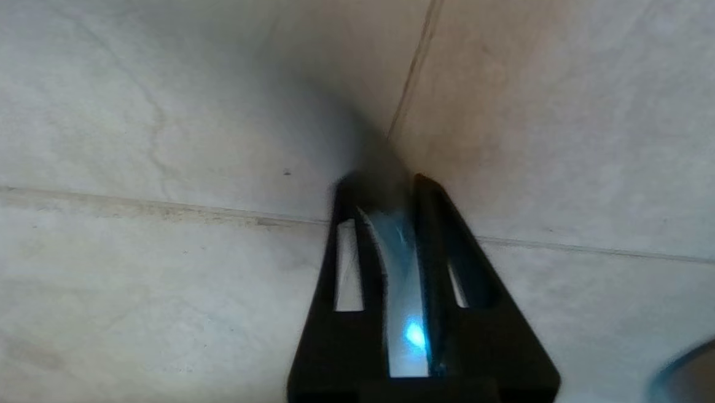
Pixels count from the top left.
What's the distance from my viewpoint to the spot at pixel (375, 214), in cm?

11.6 cm from the camera.

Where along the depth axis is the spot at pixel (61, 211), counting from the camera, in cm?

Close to 11.2 cm.

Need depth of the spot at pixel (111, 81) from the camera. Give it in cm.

I'd say 9.1 cm.

